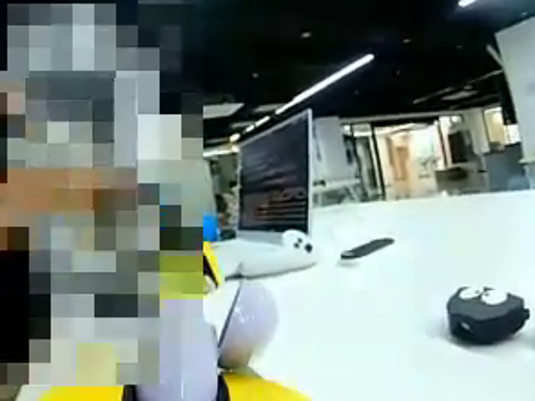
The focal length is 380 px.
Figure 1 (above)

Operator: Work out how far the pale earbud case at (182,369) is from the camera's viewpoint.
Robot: Its depth is about 8.8 cm.
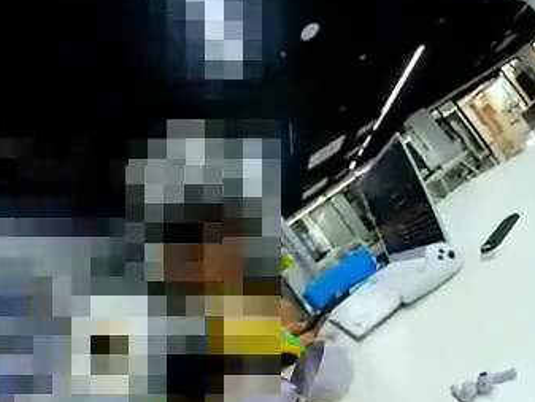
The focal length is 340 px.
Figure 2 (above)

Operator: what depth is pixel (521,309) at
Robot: Approximately 25.6 cm.
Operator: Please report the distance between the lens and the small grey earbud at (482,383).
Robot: The depth is 19.6 cm.
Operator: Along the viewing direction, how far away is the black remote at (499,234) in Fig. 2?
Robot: 46.7 cm or so.
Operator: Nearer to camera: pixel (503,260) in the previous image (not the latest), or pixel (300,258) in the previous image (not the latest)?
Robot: That's pixel (503,260) in the previous image (not the latest).
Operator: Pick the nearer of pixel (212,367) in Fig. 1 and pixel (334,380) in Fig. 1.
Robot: Going with pixel (212,367) in Fig. 1.
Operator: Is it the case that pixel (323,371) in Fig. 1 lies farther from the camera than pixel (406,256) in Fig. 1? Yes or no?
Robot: no
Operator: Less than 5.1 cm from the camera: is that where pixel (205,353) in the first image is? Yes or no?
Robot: no
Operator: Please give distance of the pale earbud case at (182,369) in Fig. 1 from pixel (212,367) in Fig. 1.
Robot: 0.9 cm
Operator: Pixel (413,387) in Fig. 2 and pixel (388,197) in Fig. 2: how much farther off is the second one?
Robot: About 49.1 cm further away.
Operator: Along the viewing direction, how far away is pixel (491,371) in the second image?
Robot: 20.9 cm or so.
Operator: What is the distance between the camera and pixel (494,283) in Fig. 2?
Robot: Roughly 35.4 cm.
